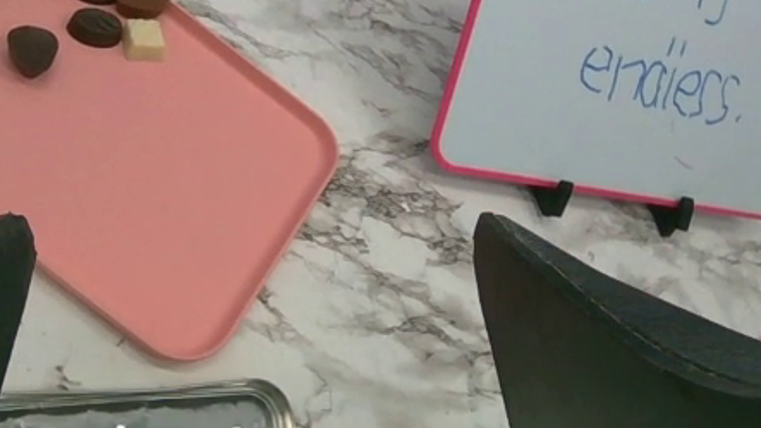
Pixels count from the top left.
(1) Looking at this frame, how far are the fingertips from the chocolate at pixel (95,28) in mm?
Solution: 378 mm
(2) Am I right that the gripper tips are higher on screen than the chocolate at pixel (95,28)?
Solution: no
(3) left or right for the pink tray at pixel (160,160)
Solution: left
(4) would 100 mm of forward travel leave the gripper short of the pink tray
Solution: yes
